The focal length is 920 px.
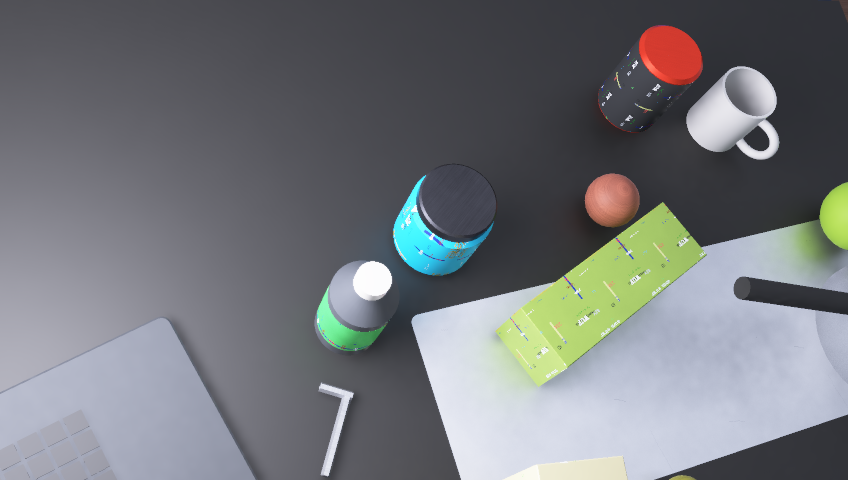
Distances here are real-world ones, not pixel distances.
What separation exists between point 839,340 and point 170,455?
68.9 cm

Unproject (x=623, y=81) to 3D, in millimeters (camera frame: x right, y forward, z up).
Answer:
(215, 990, 171)

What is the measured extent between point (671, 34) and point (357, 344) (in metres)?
0.471

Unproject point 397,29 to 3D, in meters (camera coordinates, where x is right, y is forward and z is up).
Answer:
(-0.029, 1.017, 0.234)

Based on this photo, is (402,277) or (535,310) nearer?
(535,310)

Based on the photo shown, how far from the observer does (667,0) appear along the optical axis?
3.742 ft

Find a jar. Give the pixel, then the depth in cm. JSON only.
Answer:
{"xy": [445, 219], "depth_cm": 83.0}

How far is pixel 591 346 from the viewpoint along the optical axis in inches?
33.27

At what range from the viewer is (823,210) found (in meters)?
1.035

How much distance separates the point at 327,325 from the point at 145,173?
0.236 metres

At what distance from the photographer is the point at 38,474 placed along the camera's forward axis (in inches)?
29.14

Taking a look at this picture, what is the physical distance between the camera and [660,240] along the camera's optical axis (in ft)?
2.986

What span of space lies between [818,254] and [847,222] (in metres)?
0.056

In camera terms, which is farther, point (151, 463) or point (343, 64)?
point (343, 64)

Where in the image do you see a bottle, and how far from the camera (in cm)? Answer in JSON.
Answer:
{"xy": [356, 307], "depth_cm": 77.1}

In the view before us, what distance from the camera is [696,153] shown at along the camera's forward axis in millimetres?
1059

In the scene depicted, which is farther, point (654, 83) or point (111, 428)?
point (654, 83)

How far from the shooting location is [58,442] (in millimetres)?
754

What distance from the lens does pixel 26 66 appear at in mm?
887
